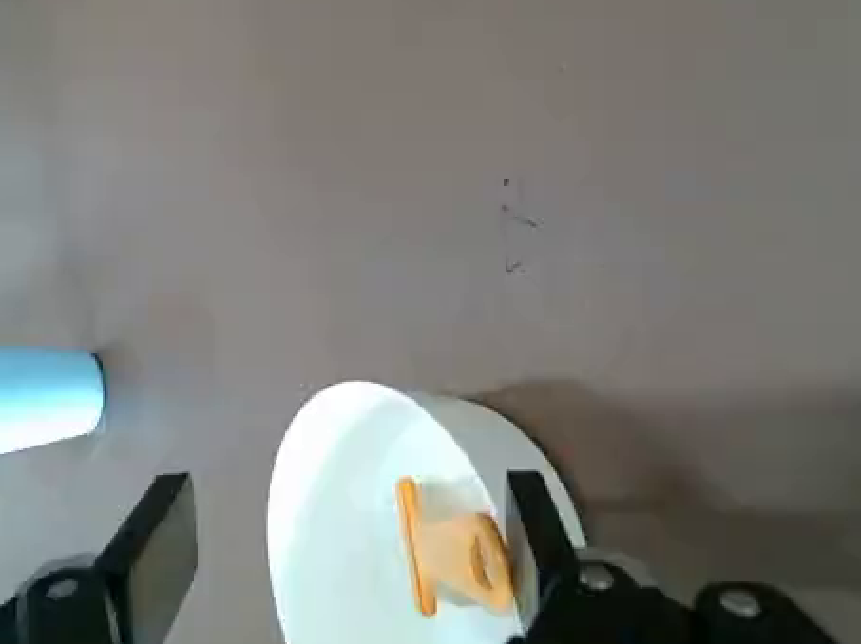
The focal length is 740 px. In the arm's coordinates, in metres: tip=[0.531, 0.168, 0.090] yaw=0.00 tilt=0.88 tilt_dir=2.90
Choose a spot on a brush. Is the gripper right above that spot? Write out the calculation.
Brush: at (449, 548)
Going straight down, the gripper lands at: (605, 433)
Offset right in the image ≈ -0.041 m
Offset up in the image ≈ -0.038 m
Image right, in the arm's axes = (cos(yaw), sin(yaw)) = (cos(0.00), sin(0.00)) = (1.000, 0.000)
Image up, in the arm's axes = (-sin(yaw), cos(yaw)) = (0.000, 1.000)
Move = offset right × image right + offset up × image up = -0.041 × (1.000, 0.000) + (-0.038) × (0.000, 1.000) = (-0.041, -0.038) m
Target = tip + move = (0.531, 0.168) + (-0.041, -0.038) = (0.490, 0.130) m
Length of the move = √((-0.041)² + (-0.038)²) = 0.056 m
Lined up (within 0.02 m)? 0.056 ≥ 0.02, so no
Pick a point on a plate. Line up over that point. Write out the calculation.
Plate: at (356, 517)
Going straight down, the gripper lands at: (605, 433)
Offset right in the image ≈ -0.093 m
Offset up in the image ≈ -0.042 m
Image right, in the arm's axes = (cos(yaw), sin(yaw)) = (cos(0.00), sin(0.00)) = (1.000, 0.000)
Image up, in the arm's axes = (-sin(yaw), cos(yaw)) = (0.000, 1.000)
Move = offset right × image right + offset up × image up = -0.093 × (1.000, 0.000) + (-0.042) × (0.000, 1.000) = (-0.093, -0.042) m
Target = tip + move = (0.531, 0.168) + (-0.093, -0.042) = (0.438, 0.126) m
Length of the move = √((-0.093)² + (-0.042)²) = 0.102 m
Lined up before moving (within 0.02 m)? 0.102 ≥ 0.02, so no
